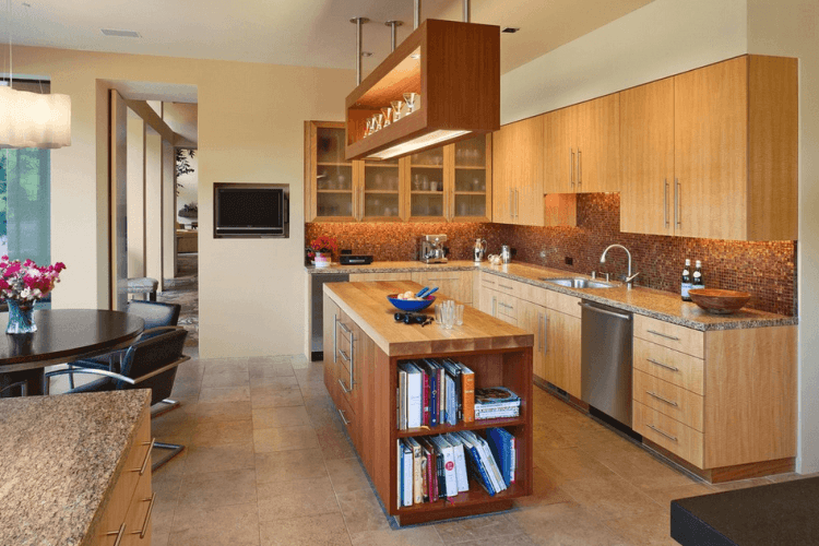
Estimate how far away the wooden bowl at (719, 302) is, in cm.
354.9
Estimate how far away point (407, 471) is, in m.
2.975
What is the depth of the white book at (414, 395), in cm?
300.8
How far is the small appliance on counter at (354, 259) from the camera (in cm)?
661.7
